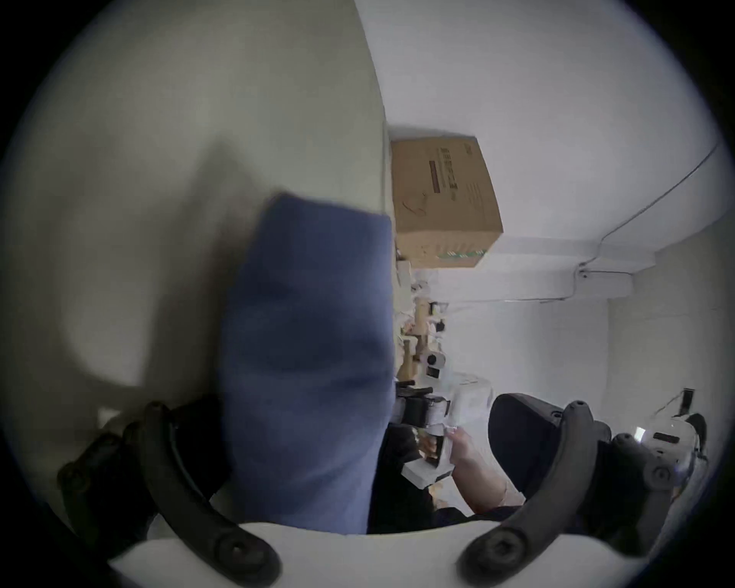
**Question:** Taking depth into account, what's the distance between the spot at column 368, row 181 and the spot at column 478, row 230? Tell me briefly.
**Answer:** Best guess: 689 millimeters.

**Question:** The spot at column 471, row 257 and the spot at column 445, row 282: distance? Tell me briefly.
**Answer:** Somewhere around 2050 millimeters.

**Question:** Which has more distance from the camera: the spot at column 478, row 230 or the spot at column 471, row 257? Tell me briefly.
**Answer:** The spot at column 471, row 257 is more distant.

